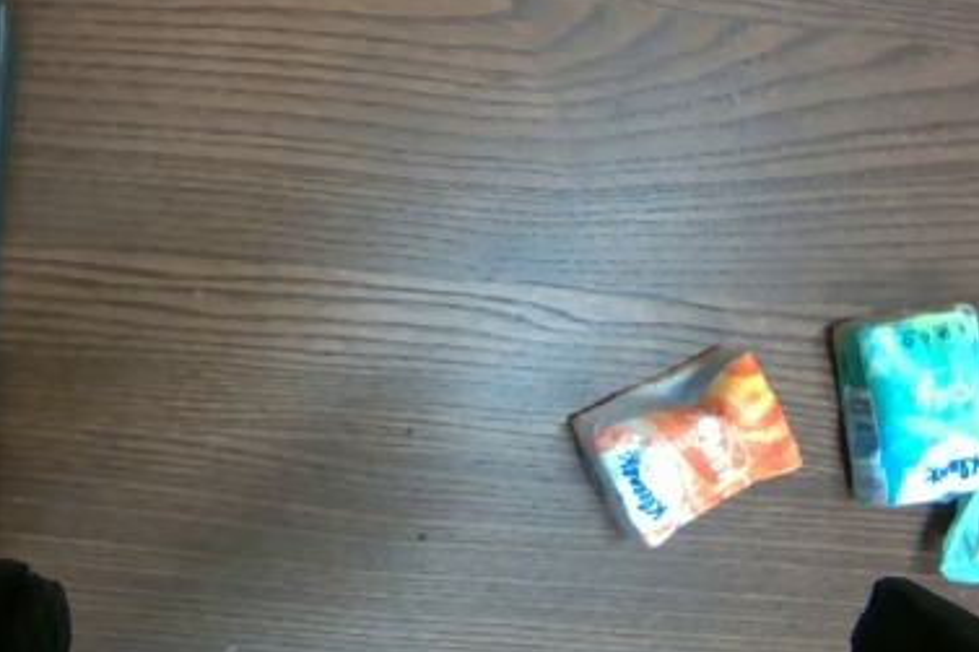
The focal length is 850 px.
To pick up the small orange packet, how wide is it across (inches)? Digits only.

2.9

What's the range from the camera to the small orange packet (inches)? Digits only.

12.5

